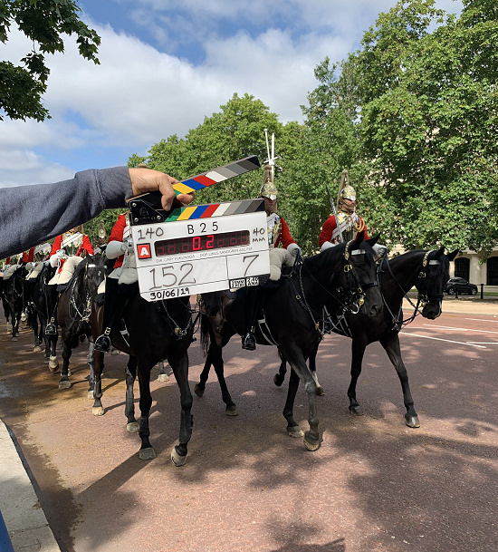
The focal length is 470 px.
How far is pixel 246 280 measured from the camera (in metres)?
2.99

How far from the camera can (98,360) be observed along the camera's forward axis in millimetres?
6992

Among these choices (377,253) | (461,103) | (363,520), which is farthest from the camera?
(461,103)

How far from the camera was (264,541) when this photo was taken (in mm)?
3520

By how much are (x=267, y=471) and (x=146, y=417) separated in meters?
1.46

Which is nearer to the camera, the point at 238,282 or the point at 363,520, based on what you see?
the point at 238,282

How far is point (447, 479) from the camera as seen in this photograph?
447cm

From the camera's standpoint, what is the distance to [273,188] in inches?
255

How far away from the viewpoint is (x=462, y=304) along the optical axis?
24719 mm

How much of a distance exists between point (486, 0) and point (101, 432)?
2917 centimetres

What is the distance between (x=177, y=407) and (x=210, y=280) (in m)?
4.49

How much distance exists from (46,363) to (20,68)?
21.8 ft

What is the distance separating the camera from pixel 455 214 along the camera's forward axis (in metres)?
23.9

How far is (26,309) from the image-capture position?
13328 mm

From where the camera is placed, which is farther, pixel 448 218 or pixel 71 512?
pixel 448 218

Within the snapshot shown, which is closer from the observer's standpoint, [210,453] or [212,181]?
[212,181]

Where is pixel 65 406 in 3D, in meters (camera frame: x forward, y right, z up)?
(7.09, -2.77, -1.97)

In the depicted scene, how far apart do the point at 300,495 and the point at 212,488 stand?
0.83 meters

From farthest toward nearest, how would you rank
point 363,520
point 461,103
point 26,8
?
point 461,103 → point 26,8 → point 363,520

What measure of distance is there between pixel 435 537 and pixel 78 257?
26.2 feet

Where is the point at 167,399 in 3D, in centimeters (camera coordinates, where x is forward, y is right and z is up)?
(735, -128, -193)

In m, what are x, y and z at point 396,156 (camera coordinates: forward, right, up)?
(25.59, 8.03, 6.52)

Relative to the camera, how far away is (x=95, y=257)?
7594 millimetres
